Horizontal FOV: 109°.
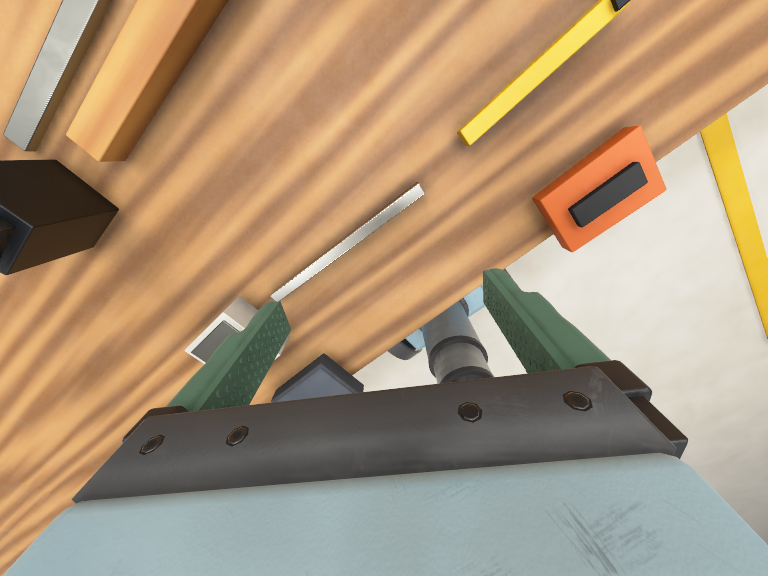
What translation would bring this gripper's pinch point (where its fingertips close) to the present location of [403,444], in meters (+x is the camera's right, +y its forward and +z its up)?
(0.005, -0.101, -0.022)

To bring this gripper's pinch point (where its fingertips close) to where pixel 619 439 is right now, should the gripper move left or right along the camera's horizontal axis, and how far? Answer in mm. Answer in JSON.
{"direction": "right", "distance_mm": 41}

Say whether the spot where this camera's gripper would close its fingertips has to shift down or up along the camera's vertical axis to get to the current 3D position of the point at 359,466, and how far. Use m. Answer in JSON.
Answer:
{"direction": "down", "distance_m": 0.025}

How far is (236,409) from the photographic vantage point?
67 mm

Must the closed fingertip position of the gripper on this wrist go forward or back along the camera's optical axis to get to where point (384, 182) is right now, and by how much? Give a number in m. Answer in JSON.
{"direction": "forward", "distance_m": 0.192}

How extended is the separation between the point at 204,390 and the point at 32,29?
0.461 meters

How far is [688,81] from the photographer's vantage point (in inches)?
11.76

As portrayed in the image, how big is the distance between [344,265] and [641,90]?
0.400 metres

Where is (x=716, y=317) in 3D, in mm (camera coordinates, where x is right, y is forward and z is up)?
(1746, 1434, -155)

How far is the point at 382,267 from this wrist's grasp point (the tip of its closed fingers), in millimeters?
246

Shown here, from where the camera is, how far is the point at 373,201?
1.164ft

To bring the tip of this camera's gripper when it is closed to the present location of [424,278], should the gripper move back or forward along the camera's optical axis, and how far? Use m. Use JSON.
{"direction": "forward", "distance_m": 0.251}

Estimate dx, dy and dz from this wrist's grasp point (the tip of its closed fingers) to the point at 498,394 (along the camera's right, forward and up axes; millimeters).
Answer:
(26, -95, -15)

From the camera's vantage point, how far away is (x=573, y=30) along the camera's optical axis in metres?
0.265

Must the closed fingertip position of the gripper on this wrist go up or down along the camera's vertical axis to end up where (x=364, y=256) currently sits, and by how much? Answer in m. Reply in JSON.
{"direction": "up", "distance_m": 0.052}

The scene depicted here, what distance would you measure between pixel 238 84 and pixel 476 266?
0.364 meters

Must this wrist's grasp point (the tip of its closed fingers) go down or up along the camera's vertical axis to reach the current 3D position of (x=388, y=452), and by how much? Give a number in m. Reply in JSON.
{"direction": "down", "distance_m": 0.023}

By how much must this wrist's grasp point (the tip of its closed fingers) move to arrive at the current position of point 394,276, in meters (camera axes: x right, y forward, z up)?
(0.017, 0.249, 0.025)

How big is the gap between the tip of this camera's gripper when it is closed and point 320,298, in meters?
0.283

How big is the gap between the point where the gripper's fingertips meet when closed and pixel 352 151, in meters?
0.249
